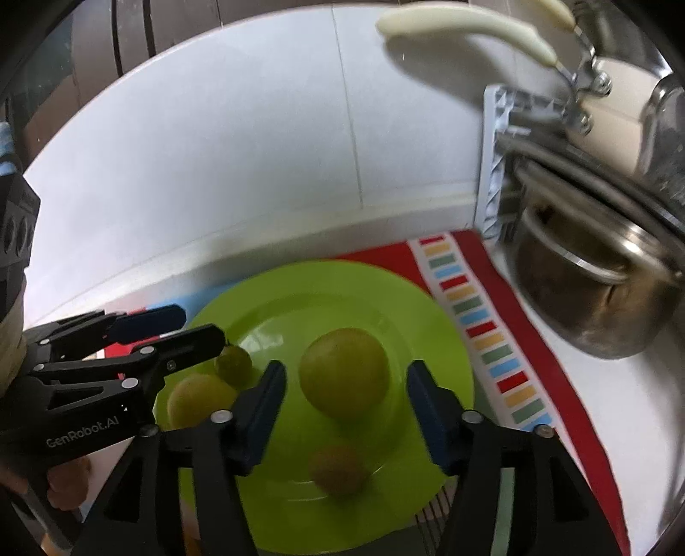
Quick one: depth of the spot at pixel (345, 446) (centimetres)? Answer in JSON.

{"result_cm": 11.7}

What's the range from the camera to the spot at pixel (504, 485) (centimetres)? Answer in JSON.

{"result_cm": 10.1}

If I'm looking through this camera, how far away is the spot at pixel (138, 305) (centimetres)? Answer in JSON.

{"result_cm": 23.0}

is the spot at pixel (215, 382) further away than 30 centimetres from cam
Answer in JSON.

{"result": false}

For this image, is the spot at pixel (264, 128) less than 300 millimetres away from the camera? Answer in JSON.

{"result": true}

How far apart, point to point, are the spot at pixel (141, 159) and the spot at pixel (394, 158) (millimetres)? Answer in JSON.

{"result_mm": 232}

